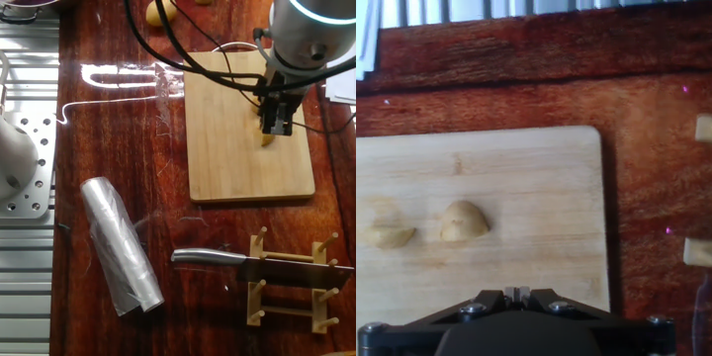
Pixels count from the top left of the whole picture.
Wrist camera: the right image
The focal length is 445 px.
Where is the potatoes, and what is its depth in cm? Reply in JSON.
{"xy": [463, 221], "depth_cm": 38.3}
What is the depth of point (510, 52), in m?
0.419
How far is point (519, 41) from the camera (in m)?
0.419
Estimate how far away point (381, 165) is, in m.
0.408
